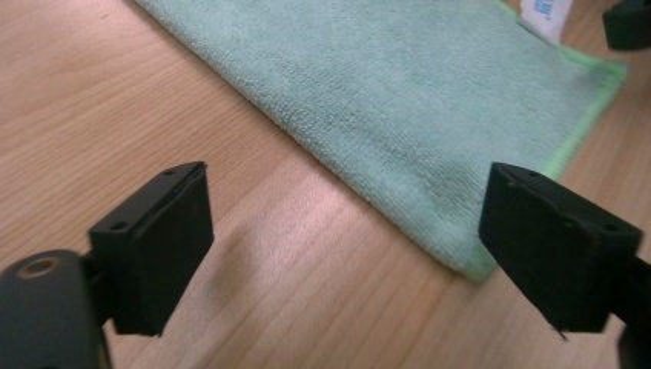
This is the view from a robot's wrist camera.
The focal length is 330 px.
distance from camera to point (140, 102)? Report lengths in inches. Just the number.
5.6
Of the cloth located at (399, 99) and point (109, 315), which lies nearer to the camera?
point (109, 315)
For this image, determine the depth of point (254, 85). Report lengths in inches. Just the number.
5.5
